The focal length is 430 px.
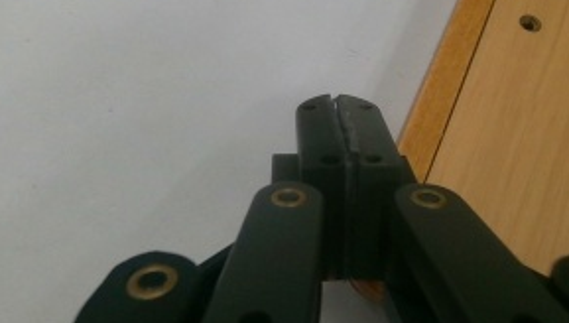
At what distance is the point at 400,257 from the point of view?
2.99 inches

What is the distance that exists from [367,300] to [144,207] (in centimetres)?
6.5

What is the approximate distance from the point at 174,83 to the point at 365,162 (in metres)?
0.077

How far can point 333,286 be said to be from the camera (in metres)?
0.109

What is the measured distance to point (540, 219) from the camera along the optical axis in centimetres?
10.3

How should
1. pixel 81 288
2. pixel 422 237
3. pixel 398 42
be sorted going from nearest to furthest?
pixel 422 237 → pixel 81 288 → pixel 398 42

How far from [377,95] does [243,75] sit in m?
0.043

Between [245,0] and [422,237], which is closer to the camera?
[422,237]

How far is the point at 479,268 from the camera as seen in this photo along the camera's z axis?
0.059 meters

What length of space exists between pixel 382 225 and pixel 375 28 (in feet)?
0.276

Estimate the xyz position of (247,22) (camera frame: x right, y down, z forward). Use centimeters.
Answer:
(-1.3, -4.7, 14.5)

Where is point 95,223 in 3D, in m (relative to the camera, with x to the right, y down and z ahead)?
(-0.052, 0.017, 0.120)

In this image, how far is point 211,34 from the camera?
0.469ft

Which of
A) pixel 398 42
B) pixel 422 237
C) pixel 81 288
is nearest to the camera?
pixel 422 237

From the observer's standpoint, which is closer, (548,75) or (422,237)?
(422,237)

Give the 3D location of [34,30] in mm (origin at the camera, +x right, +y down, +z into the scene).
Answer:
(-83, -44, 144)

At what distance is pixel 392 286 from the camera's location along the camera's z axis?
3.18 inches

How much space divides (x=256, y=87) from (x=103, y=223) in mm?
59

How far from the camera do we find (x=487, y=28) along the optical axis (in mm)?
132

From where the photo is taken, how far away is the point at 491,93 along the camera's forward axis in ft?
0.397

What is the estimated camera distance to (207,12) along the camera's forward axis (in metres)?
0.146

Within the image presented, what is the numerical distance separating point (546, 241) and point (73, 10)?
0.160 meters
